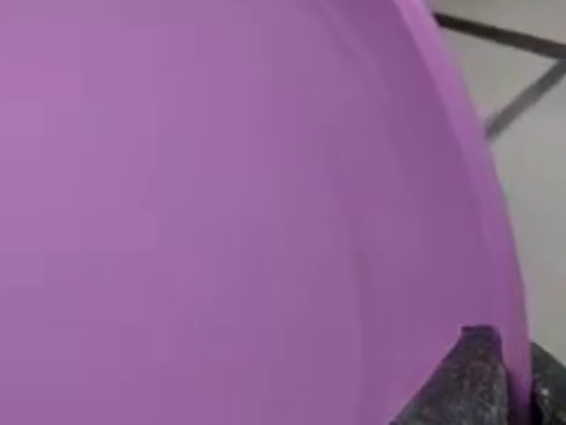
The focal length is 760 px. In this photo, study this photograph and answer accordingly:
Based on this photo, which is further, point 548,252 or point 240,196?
point 548,252

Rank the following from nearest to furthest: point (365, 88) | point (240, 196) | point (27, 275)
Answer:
point (365, 88) < point (240, 196) < point (27, 275)

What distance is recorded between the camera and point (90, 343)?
0.166m

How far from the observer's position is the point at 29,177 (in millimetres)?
166

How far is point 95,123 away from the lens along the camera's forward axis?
0.156 meters

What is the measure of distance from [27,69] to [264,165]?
0.054 meters

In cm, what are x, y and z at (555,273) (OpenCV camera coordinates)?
(59.1, 13.3, 158.0)

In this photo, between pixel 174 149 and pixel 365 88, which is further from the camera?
pixel 174 149

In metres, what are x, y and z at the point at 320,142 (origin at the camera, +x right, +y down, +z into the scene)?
(0.007, -0.012, 0.132)

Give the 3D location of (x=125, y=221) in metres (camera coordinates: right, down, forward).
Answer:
(-0.030, 0.002, 0.157)

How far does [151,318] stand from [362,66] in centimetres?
6.9

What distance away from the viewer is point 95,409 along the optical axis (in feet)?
0.552

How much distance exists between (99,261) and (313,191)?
5.1cm

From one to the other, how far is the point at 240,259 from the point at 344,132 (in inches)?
1.32

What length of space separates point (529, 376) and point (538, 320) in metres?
1.527

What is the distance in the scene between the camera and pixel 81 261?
164mm

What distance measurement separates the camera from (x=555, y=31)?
7.248ft

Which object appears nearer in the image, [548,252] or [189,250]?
[189,250]

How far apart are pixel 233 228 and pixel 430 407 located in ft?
0.245

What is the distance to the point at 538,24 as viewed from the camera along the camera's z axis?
2.272 metres

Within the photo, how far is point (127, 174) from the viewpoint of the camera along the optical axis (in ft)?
0.508

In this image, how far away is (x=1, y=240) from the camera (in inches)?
6.78

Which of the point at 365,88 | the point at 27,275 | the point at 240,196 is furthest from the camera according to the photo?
the point at 27,275
